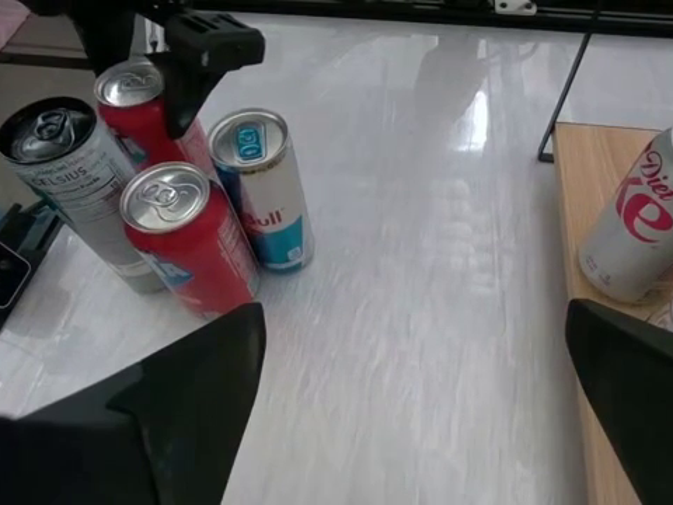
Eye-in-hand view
How far away from the viewer does the spot at pixel x=530, y=285 sit? Report lengths in mm. Answer in JSON. Answer: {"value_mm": 367}
I'd like the distance from the camera to the spot at pixel x=205, y=75. Report lengths in mm. Answer in JSON. Answer: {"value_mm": 274}
Can you tell how far the spot at pixel x=631, y=472 is from the camera? Report lengths in mm. Answer in JSON. Answer: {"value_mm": 81}
the depth at the spot at pixel x=530, y=59? Report lengths in mm. Answer in JSON. Answer: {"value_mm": 521}
Which is the closer of the two, the spot at pixel x=670, y=191 or the spot at pixel x=647, y=385? Answer in JSON. Answer: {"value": "spot at pixel x=647, y=385"}
Is the spot at pixel x=282, y=65 out past 400 mm from the camera? Answer in JSON. Answer: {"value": true}
I want to know how far the spot at pixel x=647, y=385 is from the spot at pixel x=670, y=191. Report lengths in mm. Answer in JSON. Answer: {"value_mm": 194}
how far apart the spot at pixel x=530, y=285 and the spot at pixel x=282, y=65
Report lengths in mm. Answer in JSON. Answer: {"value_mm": 380}
